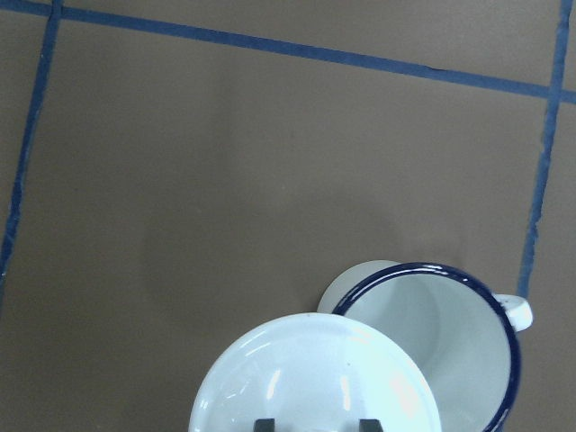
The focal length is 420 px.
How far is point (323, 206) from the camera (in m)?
0.32
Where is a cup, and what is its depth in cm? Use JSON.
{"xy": [456, 328], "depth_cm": 27.3}
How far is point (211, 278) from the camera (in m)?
0.32
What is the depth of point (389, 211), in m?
0.32
